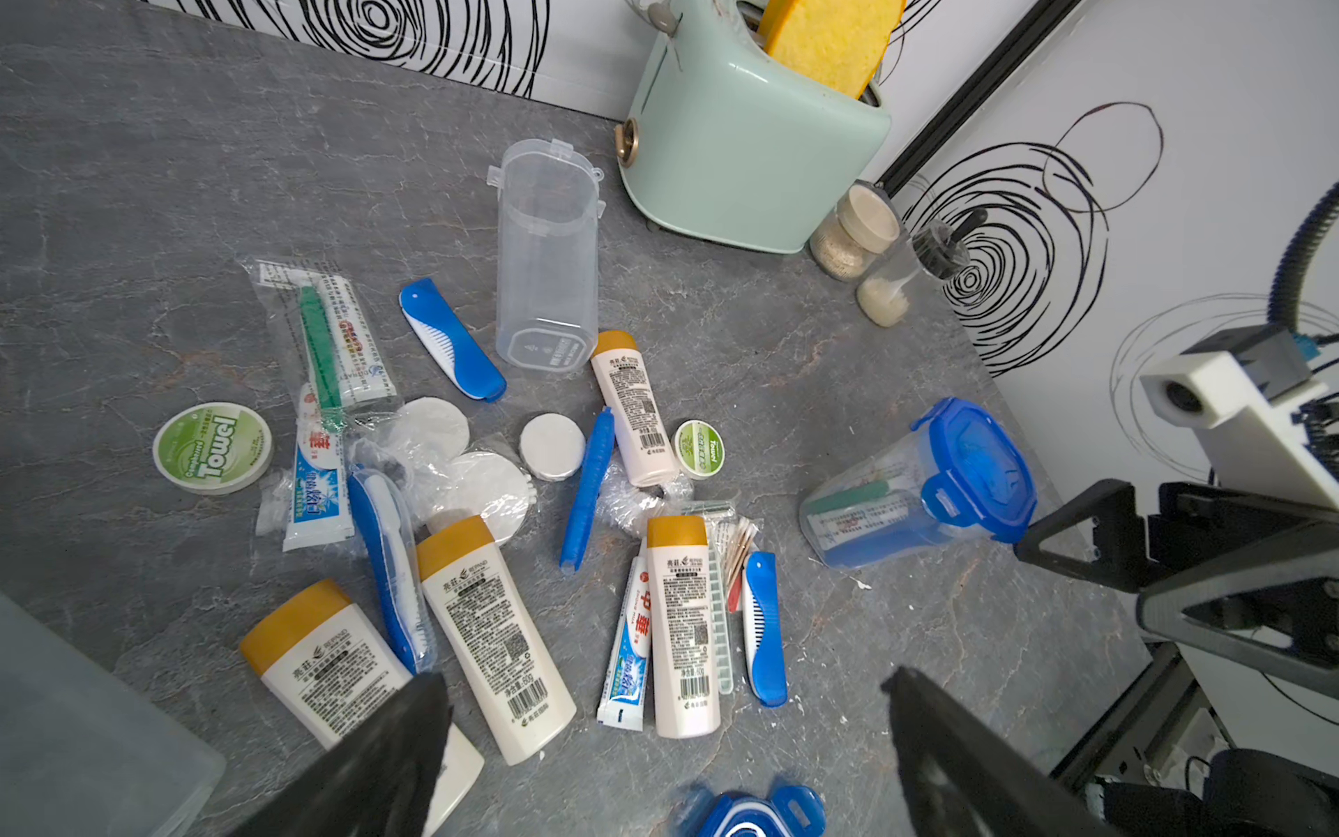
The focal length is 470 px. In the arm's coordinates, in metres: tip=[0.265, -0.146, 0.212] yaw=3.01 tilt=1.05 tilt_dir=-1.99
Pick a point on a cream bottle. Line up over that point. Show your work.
Cream bottle: pixel (471, 594)
Where the gripper would land: (506, 701)
Offset right in the image ≈ -0.025 m
Offset up in the image ≈ 0.046 m
Image right, in the arm's axes = (cos(yaw), sin(yaw)) = (cos(3.01), sin(3.01)) = (-0.991, 0.131)
Image up, in the arm's axes = (-sin(yaw), cos(yaw)) = (-0.131, -0.991)
Move = offset right × image right + offset up × image up = -0.025 × (-0.991, 0.131) + 0.046 × (-0.131, -0.991) = (0.019, -0.049) m
New position = tip + move = (0.265, -0.146) + (0.019, -0.049) = (0.284, -0.195) m
Length of the move = √(0.019² + (-0.049)²) = 0.053 m
Lined up to begin with (within 0.02 m)? 0.053 ≥ 0.02, so no
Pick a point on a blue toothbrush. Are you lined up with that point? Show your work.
Blue toothbrush: pixel (443, 335)
Where the gripper would land: (506, 701)
Offset right in the image ≈ -0.073 m
Offset up in the image ≈ 0.207 m
Image right, in the arm's axes = (cos(yaw), sin(yaw)) = (cos(3.01), sin(3.01)) = (-0.991, 0.131)
Image up, in the arm's axes = (-sin(yaw), cos(yaw)) = (-0.131, -0.991)
Move = offset right × image right + offset up × image up = -0.073 × (-0.991, 0.131) + 0.207 × (-0.131, -0.991) = (0.045, -0.215) m
New position = tip + move = (0.265, -0.146) + (0.045, -0.215) = (0.310, -0.361) m
Length of the move = √(0.045² + (-0.215)²) = 0.220 m
Lined up (within 0.02 m)? 0.220 ≥ 0.02, so no
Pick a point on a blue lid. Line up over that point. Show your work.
Blue lid: pixel (983, 489)
Where the gripper would land: (506, 701)
Offset right in the image ≈ 0.243 m
Offset up in the image ≈ 0.104 m
Image right, in the arm's axes = (cos(yaw), sin(yaw)) = (cos(3.01), sin(3.01)) = (-0.991, 0.131)
Image up, in the arm's axes = (-sin(yaw), cos(yaw)) = (-0.131, -0.991)
Move = offset right × image right + offset up × image up = 0.243 × (-0.991, 0.131) + 0.104 × (-0.131, -0.991) = (-0.254, -0.071) m
New position = tip + move = (0.265, -0.146) + (-0.254, -0.071) = (0.011, -0.217) m
Length of the move = √((-0.254)² + (-0.071)²) = 0.264 m
Lined up to begin with (within 0.02 m)? 0.264 ≥ 0.02, so no
